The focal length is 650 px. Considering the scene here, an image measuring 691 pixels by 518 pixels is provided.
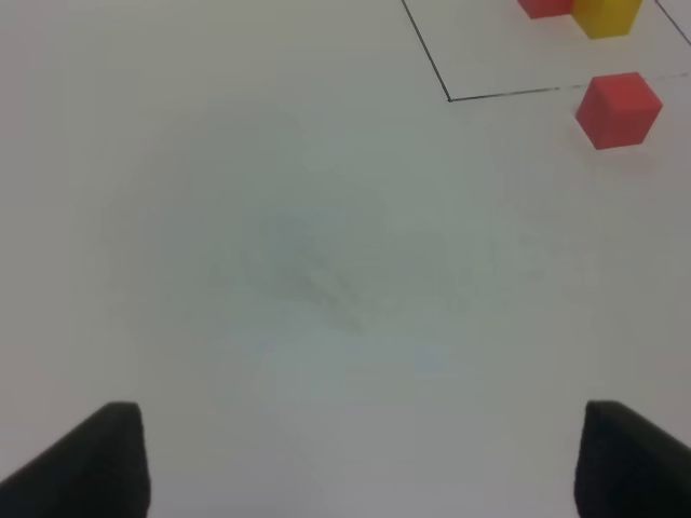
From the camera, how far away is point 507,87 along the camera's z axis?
1.633 ft

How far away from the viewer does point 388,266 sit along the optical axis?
38.6cm

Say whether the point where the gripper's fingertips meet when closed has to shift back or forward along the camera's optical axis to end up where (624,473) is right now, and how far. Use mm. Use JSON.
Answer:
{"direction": "back", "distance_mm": 23}

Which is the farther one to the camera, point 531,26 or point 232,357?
point 531,26

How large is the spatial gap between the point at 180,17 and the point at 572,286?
0.355m

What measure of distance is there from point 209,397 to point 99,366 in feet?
0.195

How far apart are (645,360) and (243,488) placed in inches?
8.84

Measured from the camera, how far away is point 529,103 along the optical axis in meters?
0.486

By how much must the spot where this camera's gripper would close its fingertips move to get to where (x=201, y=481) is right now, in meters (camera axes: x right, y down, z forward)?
(-0.073, 0.071, 0.181)

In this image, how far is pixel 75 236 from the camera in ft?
1.259

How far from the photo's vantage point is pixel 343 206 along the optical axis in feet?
1.352

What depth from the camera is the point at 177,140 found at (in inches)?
17.20

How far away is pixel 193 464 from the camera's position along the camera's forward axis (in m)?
0.310

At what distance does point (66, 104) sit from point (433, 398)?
0.315 metres

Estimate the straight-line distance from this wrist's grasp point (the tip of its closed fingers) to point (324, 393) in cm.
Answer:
21.6

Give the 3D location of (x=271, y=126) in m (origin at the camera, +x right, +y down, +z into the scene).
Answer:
(-0.055, -0.094, 0.450)

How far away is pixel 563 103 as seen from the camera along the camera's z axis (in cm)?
48.9

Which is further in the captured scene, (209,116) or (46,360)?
(209,116)

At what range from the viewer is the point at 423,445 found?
12.75 inches

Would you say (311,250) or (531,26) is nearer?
(311,250)

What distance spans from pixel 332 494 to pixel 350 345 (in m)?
0.079

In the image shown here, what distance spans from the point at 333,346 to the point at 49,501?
0.864 ft

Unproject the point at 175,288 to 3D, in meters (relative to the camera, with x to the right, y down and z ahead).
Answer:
(-0.099, 0.014, 0.367)

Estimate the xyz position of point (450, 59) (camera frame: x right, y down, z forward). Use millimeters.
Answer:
(77, -158, 512)

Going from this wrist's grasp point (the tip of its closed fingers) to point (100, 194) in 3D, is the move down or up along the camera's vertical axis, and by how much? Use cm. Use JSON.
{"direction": "up", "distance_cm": 7.2}
